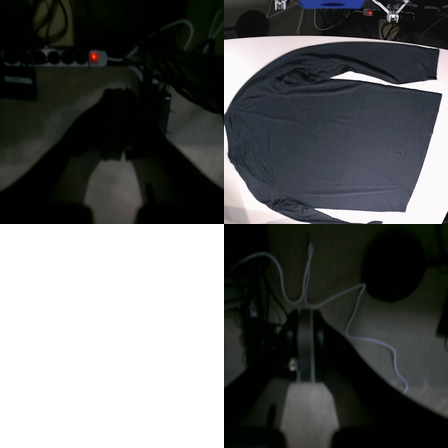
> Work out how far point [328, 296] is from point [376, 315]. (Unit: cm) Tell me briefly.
10.8 cm or so.
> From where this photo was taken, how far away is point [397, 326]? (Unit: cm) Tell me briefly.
I'd say 38.0 cm.
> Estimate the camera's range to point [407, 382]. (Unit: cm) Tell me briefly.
42.2 cm.
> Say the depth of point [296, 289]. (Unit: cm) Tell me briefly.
30.7 cm or so.
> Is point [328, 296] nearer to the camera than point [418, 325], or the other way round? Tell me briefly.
Point [328, 296] is closest.
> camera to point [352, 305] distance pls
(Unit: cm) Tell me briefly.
Estimated at 34.2 cm.
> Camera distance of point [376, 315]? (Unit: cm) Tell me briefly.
36.3 cm, roughly.
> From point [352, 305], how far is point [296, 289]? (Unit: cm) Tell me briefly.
That's roughly 11.1 cm.
